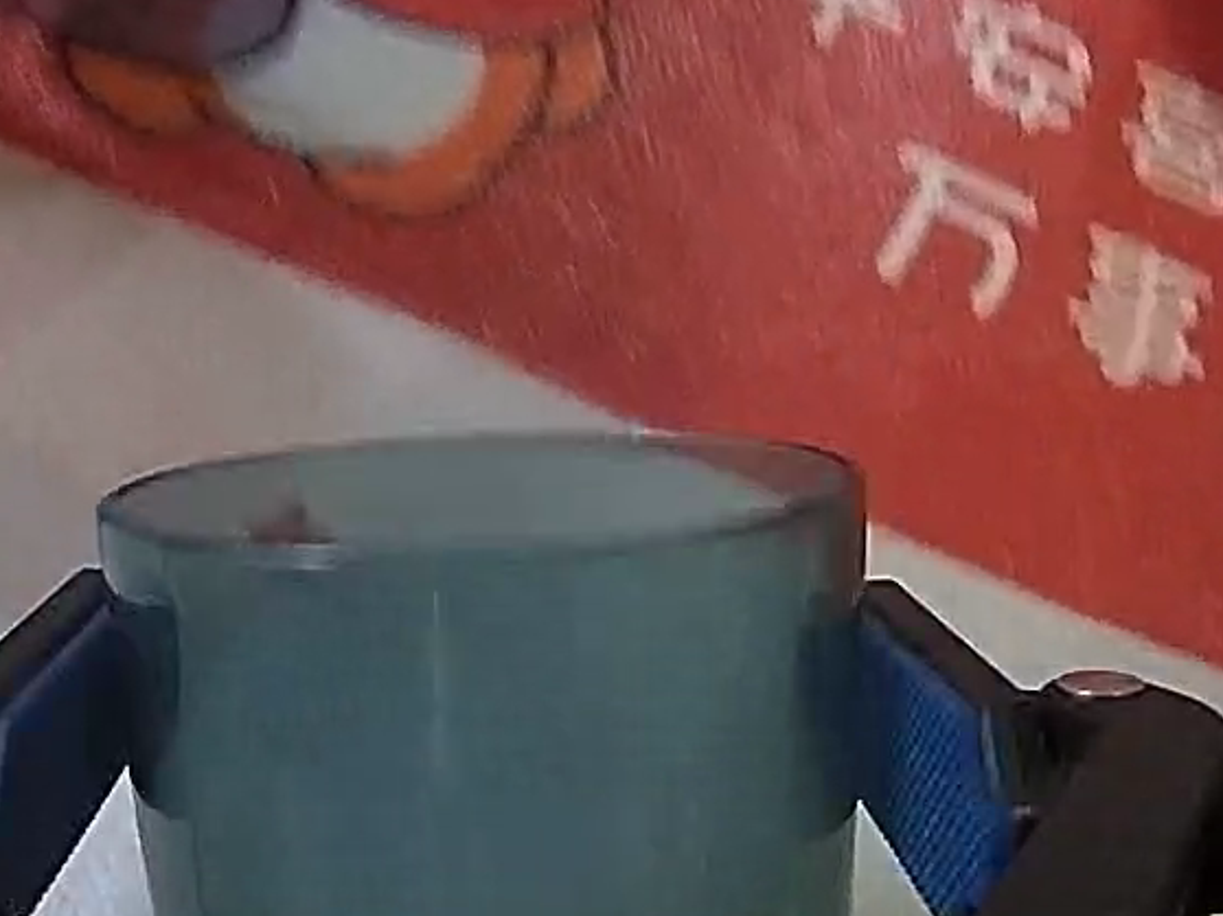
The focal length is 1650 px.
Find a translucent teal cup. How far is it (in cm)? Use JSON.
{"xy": [485, 752], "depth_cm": 11.2}
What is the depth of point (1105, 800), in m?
0.086
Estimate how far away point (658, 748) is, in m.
0.115
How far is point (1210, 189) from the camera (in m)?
0.283
